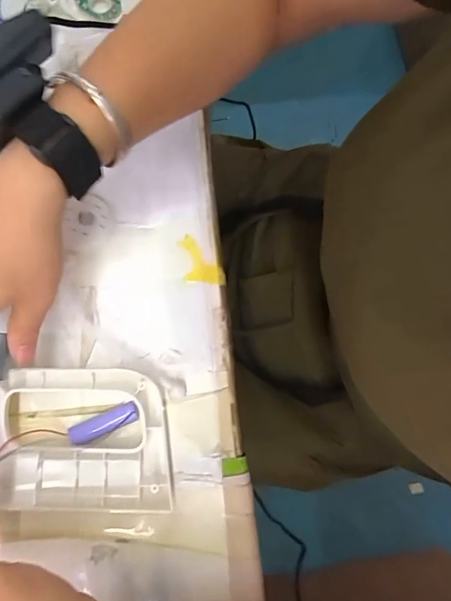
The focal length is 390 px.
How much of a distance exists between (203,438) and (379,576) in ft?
2.60

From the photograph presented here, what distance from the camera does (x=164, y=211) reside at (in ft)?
1.04

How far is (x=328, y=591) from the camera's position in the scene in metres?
0.89

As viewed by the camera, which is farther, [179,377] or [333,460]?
[333,460]

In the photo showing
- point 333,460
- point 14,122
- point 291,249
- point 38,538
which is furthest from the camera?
point 333,460

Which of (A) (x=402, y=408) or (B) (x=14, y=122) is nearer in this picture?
(B) (x=14, y=122)

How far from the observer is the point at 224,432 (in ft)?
1.00

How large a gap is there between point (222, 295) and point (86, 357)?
115 mm

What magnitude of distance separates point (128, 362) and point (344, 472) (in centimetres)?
31.9

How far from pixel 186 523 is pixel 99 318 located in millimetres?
151

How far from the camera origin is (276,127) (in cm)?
53.7

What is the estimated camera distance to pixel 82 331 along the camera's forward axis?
11.37 inches

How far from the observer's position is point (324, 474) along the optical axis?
0.50 meters

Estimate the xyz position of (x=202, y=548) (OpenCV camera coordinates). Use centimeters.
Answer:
(-2.3, 16.2, 28.9)

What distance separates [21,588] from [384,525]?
0.94 metres

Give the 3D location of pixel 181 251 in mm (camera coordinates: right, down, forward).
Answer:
(-41, -41, 313)

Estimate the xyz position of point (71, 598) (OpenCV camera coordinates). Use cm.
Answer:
(-8.0, 14.4, 20.1)

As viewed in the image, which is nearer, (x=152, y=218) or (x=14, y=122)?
(x=14, y=122)

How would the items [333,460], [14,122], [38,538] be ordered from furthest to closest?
1. [333,460]
2. [38,538]
3. [14,122]

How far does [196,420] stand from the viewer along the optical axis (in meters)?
0.30

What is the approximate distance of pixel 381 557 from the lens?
947mm

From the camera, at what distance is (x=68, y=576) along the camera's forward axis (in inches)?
10.63

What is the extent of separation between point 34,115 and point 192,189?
17.0cm
